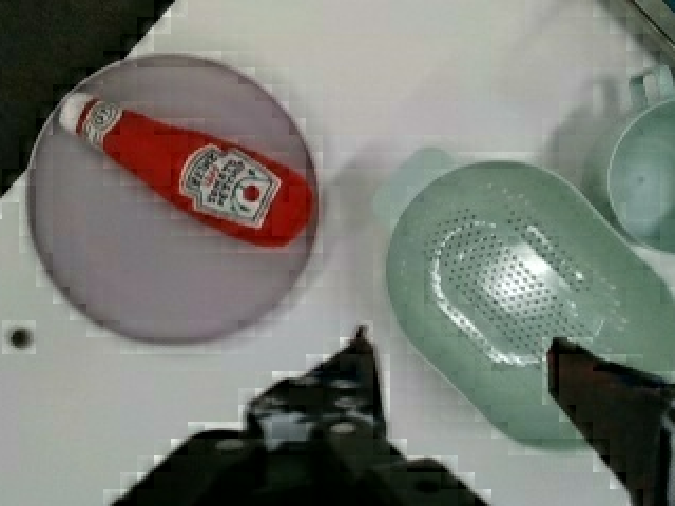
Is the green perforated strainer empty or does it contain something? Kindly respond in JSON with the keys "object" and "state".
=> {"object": "green strainer", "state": "empty"}
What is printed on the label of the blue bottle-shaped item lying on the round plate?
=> The bottle-shaped item on the round plate is red rather than blue, and its label bears printed lettering and a picture of a tomato.
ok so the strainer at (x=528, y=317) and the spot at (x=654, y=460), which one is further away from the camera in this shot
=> Probably the strainer at (x=528, y=317).
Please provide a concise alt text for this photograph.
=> A robotic gripper is positioned above a white surface holding a round plate with a red bottle-shaped item, a green strainer and a green cup-like vessel.
